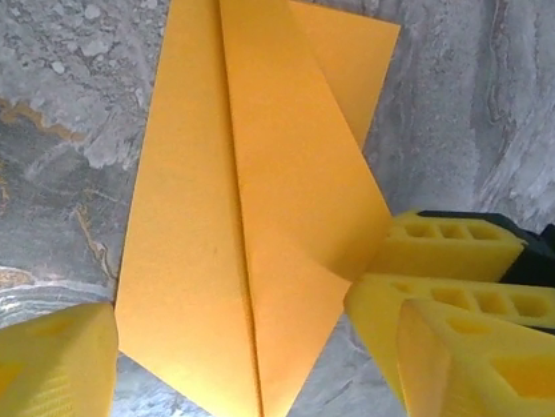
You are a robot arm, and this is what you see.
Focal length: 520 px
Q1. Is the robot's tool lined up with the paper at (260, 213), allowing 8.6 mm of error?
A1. No.

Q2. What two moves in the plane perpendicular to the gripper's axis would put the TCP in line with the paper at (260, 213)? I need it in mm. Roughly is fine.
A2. Right 2 mm; down 21 mm.

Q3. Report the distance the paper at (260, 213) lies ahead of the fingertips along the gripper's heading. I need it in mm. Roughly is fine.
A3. Roughly 68 mm.

